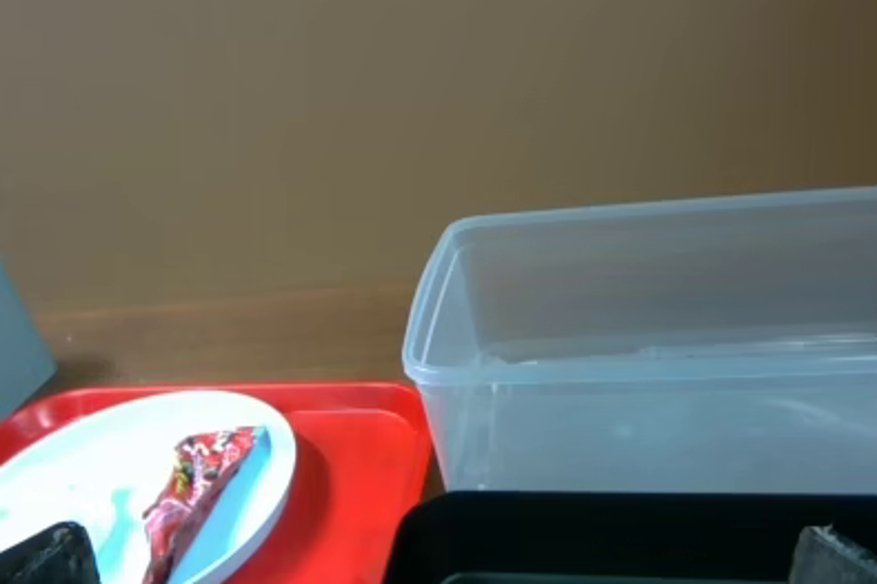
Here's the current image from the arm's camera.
The vertical direction in the image that takes the gripper toward the red serving tray seen at (311, 574) is down.
to line up with the gripper, the red serving tray seen at (311, 574) should go in the frame to the right.
From the camera's view, relative to the red serving tray seen at (311, 574), the round plate seen at (85, 476) is on the left.
